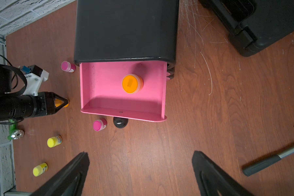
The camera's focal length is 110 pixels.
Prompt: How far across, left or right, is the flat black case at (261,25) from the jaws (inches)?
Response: 9.5 inches right.

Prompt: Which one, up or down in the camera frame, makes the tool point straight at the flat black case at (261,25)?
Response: Up.

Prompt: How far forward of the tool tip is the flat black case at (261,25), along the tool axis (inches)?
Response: 7.8 inches.

